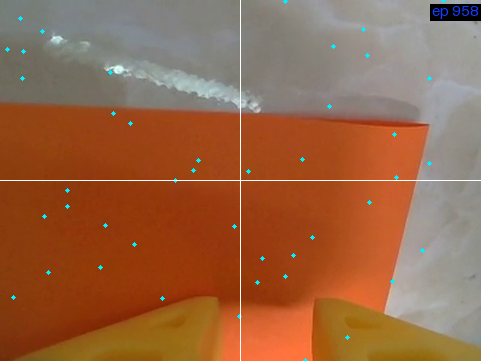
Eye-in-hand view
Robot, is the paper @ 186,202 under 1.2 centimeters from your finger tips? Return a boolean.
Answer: False
